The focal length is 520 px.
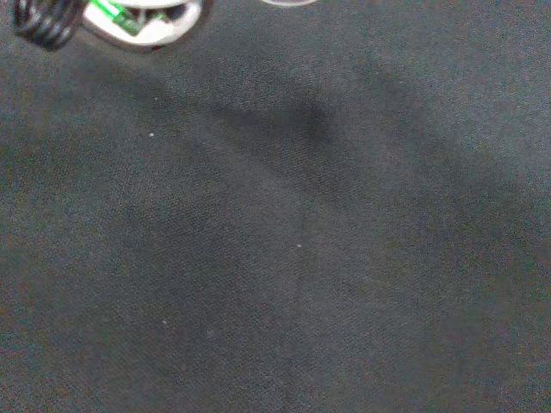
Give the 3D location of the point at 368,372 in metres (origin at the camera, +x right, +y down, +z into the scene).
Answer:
(0.024, 0.044, 0.141)

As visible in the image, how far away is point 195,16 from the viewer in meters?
0.178

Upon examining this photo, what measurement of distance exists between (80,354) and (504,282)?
124 mm

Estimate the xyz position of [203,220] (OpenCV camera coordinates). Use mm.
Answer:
(-21, 4, 147)

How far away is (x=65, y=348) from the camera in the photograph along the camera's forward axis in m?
0.124

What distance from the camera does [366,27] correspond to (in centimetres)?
19.9

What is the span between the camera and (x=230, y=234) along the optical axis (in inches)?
5.82

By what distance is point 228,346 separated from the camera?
5.28 inches

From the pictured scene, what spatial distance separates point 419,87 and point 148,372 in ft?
0.441

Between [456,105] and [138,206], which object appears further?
[456,105]

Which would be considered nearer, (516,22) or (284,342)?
(284,342)

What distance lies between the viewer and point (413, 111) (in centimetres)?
18.6

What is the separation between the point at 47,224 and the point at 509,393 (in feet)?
0.440

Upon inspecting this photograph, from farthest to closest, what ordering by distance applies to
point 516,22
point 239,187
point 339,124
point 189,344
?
point 516,22 > point 339,124 > point 239,187 > point 189,344

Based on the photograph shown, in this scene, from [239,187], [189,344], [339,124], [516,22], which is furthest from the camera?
[516,22]

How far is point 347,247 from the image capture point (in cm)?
15.6

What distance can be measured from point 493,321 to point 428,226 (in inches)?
1.33

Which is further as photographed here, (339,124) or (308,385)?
(339,124)

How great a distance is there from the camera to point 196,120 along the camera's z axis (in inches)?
6.36

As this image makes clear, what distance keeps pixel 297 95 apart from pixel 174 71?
41 mm

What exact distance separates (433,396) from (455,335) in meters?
0.019

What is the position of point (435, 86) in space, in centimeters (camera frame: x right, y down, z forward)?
(5.8, -4.5, 19.5)

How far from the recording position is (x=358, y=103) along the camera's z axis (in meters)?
0.181
